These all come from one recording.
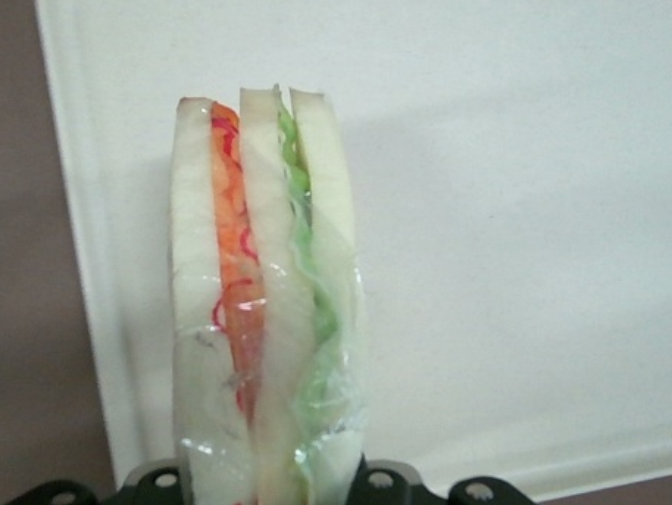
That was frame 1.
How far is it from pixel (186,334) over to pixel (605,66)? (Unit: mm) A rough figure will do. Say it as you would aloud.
Two hundred thirty-seven millimetres
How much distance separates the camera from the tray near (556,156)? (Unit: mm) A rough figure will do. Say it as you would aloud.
Two hundred sixty-one millimetres
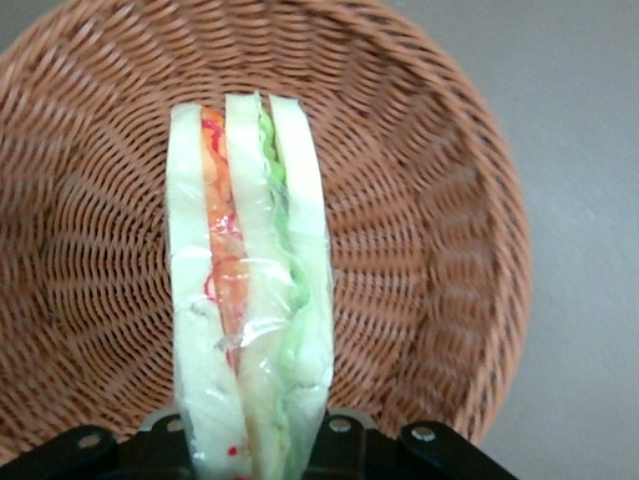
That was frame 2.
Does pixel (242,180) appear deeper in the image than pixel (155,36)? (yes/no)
No
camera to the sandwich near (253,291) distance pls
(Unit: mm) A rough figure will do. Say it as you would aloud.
One hundred twenty-nine millimetres
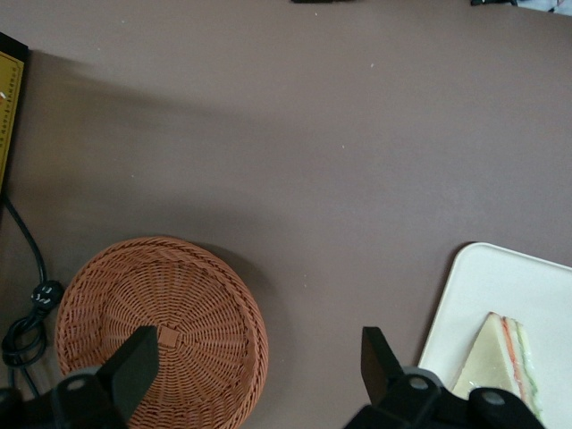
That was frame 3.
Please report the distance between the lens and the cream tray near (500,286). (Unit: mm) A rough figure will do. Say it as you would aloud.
Four hundred fifty-eight millimetres
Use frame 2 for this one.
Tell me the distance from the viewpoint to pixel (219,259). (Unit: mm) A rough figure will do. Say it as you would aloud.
One hundred thirty millimetres
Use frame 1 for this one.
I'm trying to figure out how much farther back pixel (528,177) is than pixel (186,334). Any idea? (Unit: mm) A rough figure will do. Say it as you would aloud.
One hundred forty-six millimetres
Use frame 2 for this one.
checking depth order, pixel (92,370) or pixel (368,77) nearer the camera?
Pixel (368,77)
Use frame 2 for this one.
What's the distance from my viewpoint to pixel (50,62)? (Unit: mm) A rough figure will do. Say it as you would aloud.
Two hundred twenty-six millimetres
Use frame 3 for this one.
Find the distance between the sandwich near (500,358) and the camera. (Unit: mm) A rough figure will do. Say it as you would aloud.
Four hundred forty-six millimetres
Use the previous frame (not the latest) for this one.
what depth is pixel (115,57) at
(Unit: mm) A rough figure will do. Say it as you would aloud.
Two hundred thirty-nine millimetres
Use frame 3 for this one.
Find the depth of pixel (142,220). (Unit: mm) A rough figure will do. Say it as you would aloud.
Four hundred ninety-nine millimetres
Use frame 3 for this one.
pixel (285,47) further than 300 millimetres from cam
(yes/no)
Yes
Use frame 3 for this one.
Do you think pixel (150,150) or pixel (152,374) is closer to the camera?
Pixel (152,374)
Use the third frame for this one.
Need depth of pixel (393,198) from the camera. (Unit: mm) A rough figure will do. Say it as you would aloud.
Four hundred sixty-five millimetres
